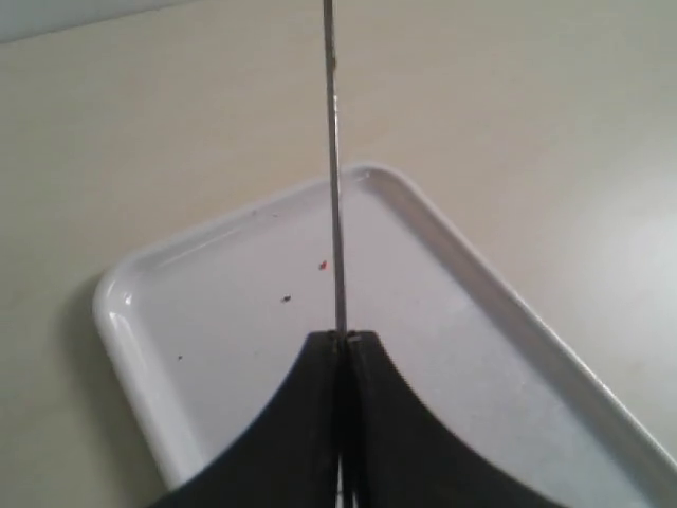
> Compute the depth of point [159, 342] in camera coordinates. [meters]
That's 0.25m.
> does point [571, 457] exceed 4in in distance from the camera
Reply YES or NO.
YES
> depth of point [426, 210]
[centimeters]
It's roughly 32cm from the lens.
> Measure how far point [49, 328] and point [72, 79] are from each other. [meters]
Somewhere around 0.19m.
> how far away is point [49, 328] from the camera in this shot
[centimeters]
That's 25cm.
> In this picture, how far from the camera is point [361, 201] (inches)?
It's 13in away.
